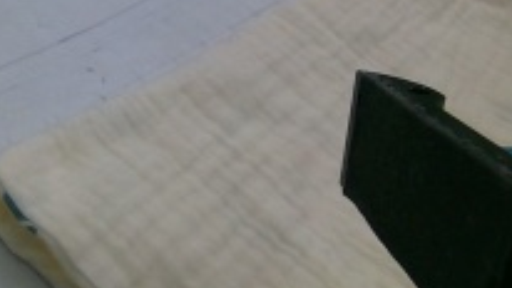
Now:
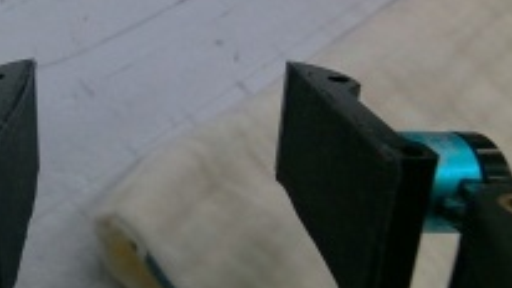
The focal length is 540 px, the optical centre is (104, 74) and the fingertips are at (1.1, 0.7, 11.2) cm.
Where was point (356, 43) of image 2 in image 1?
[193, 65]
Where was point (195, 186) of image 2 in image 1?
[50, 157]
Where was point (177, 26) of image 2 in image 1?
[58, 58]
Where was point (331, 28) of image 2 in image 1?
[180, 58]
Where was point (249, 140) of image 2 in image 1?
[95, 125]
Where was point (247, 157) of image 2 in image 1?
[92, 136]
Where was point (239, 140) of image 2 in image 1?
[87, 125]
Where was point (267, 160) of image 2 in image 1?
[106, 138]
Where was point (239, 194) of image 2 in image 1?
[84, 162]
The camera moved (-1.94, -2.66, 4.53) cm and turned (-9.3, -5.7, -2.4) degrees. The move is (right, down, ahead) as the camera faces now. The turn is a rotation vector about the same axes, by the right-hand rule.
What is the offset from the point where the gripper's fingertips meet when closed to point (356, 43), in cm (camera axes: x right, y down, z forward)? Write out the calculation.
Match in image 1: (193, 65)
Lens distortion: small
Corrected for the turn = (193, 65) rotated by (9.3, 5.7, 2.4) degrees = (253, -20)
Disparity in x = 253 - 356 = -103 px
Pixels from centre = 253 - 104 = 149 px
Depth = (focal length * move right - pixels from centre * move ahead) / disparity = (540 * (-1.94) - 149 * 4.53) / (-103) = (-1047.6 - 674.97) / (-103) = -1722.57 / (-103) = 16.7 cm
Right of the camera = (x - centre x) * depth / focal length = (356 - 104) * 16.7 / 540 = 7.8 cm
Down from the camera = (y - centre y) * depth / focal length = (43 - 74) * 16.7 / 540 = -1.0 cm
From the fingertips = (right, down, depth) - fingertips = (7.8, -1.0, 16.7) - (1.1, 0.7, 11.2) = (6.7, -1.7, 5.5) cm
If I closed now, would that point be between the fingertips? no
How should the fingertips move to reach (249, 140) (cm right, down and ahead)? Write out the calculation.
Match in image 1: (95, 125)
Lens distortion: small
Corrected for the turn = (95, 125) rotated by (9.3, 5.7, 2.4) degrees = (149, 38)
Disparity in y = 38 - 140 = -102 px
Pixels from centre = 38 - 74 = -36 px
Depth = (focal length * move down - pixels from centre * move ahead) / disparity = (540 * (-2.66) - (-36) * 4.53) / (-102) = (-1436.4 - (-163.08)) / (-102) = -1273.32 / (-102) = 12.5 cm
Right of the camera = (x - centre x) * depth / focal length = (249 - 104) * 12.5 / 540 = 3.4 cm
Down from the camera = (y - centre y) * depth / focal length = (140 - 74) * 12.5 / 540 = 1.5 cm
From the fingertips = (right, down, depth) - fingertips = (3.4, 1.5, 12.5) - (1.1, 0.7, 11.2) = (2.3, 0.8, 1.3) cm
If I closed now, would that point be between the fingertips? maybe
